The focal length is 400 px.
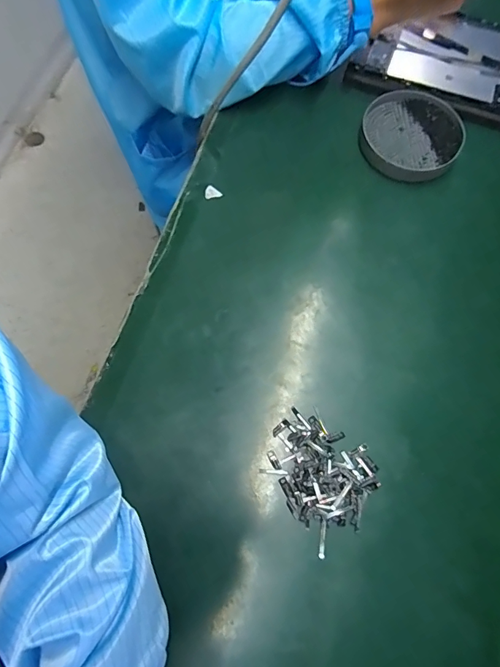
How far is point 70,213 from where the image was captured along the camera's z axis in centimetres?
142.2

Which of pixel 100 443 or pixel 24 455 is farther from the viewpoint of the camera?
pixel 100 443

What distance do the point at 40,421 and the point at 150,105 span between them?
574 millimetres

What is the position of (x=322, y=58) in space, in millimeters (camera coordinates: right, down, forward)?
(82, -303, 480)

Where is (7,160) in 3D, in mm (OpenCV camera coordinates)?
(-847, -594, 1507)

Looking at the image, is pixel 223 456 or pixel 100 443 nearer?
pixel 100 443

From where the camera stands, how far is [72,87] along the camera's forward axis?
1.620 meters

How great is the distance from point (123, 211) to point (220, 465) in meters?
1.243

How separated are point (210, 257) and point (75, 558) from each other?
0.967ft

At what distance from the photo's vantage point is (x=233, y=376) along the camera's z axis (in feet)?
1.243

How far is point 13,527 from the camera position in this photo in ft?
0.729

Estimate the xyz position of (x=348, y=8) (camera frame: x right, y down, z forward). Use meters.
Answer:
(0.107, -0.346, 0.467)

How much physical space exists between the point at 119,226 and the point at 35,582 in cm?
128.0

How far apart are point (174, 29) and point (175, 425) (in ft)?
1.313

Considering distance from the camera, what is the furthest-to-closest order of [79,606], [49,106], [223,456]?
[49,106], [223,456], [79,606]

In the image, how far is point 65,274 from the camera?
1.311 meters

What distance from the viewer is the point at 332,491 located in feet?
1.076

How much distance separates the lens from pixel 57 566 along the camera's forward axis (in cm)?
25.0

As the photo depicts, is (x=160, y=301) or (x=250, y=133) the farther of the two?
(x=250, y=133)

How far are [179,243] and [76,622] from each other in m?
0.338

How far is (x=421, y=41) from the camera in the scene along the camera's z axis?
545 mm

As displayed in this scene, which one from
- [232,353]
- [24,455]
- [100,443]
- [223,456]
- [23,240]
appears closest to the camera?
[24,455]

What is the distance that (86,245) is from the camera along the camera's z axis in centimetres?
135.8
